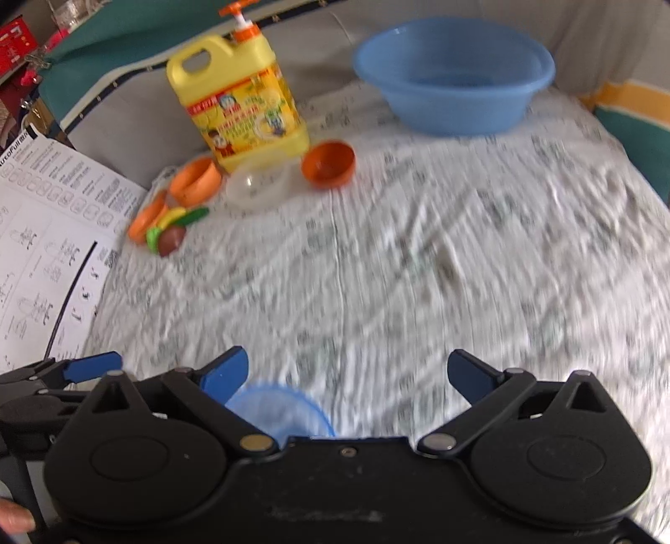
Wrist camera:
**what is distance of point 94,166 to the camera**
The camera is 0.557 meters from point 94,166.

**Distance from point 421,181 to point 511,310?**
Roughly 0.180 meters in a straight line.

**Please determine how far apart point 221,190 and point 441,473 are.**
Estimated: 0.493 meters.

**Does point 412,96 sit beyond the 0.6 meters mark from the camera?**
nope

**Tell me which of point 441,473 and point 192,254 sits nearer to the lens.**
Pretty sure it's point 441,473.

**is the camera less than 0.45 meters away from point 421,181**
yep

**Quick one: depth of point 511,310?**
Around 0.223 meters.

